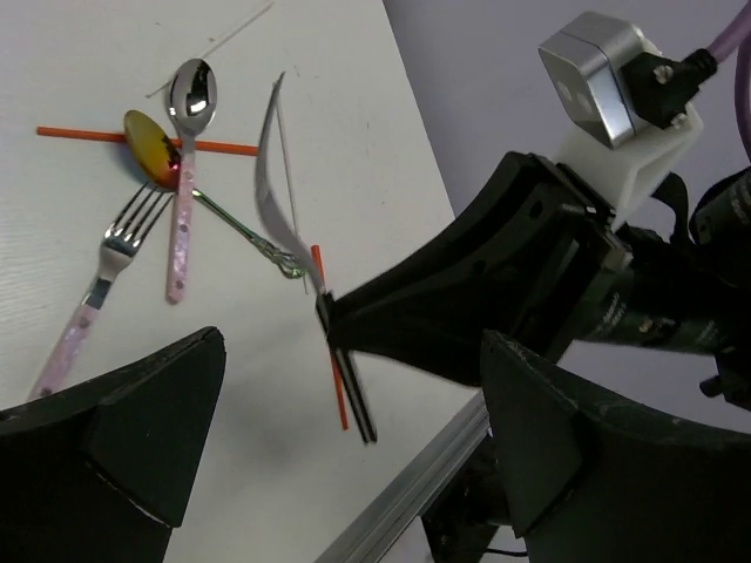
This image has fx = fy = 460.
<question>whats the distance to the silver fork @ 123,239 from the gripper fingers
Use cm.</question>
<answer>25.1 cm</answer>
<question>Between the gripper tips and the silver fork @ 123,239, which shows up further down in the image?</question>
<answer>the gripper tips</answer>
